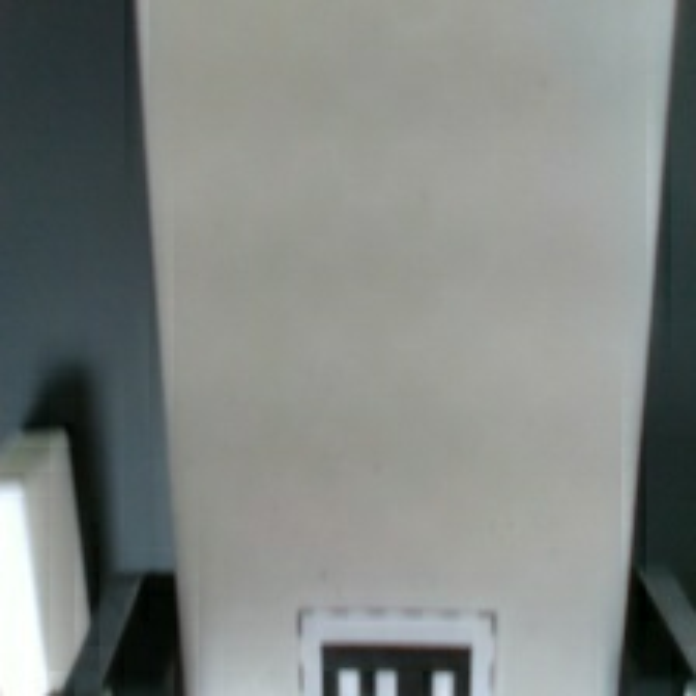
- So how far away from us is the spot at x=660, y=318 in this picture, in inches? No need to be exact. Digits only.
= 8
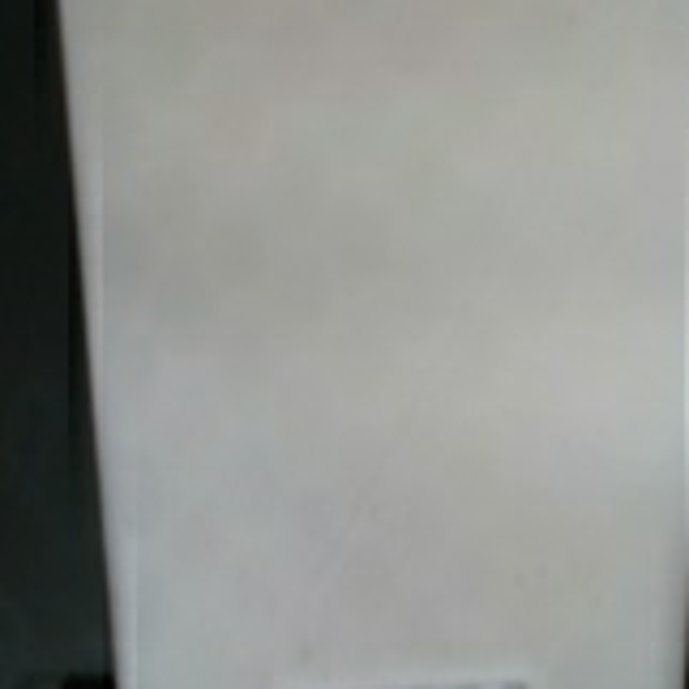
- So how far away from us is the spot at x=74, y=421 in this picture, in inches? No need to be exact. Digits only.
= 9
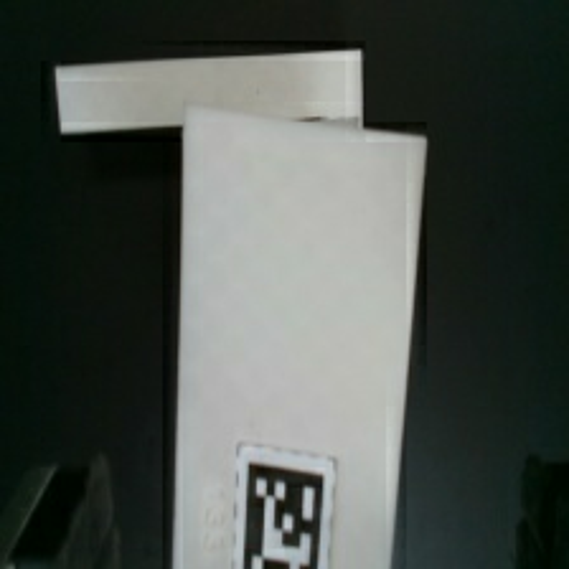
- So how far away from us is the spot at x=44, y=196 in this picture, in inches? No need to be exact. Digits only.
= 10
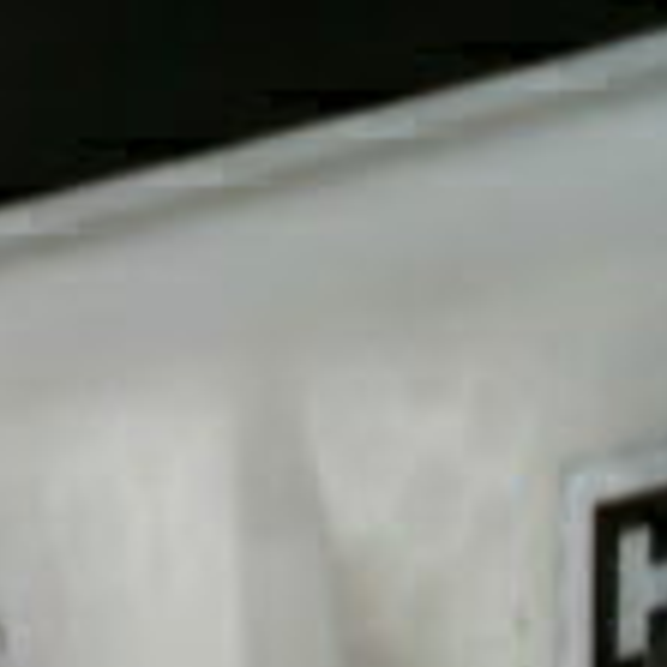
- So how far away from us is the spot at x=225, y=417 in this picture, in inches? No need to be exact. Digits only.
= 3
